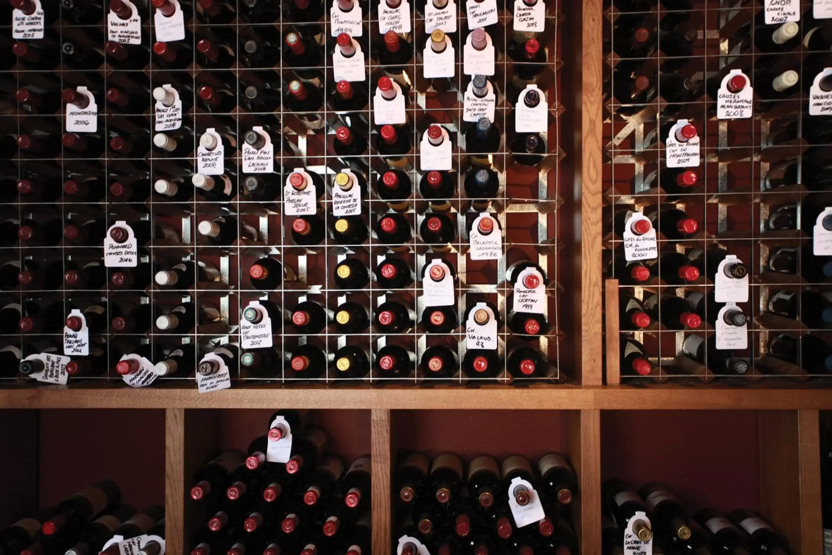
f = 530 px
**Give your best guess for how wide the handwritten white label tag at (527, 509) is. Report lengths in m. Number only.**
0.053

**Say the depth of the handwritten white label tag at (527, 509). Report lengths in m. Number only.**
0.951

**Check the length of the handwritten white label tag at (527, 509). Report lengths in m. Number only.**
0.087

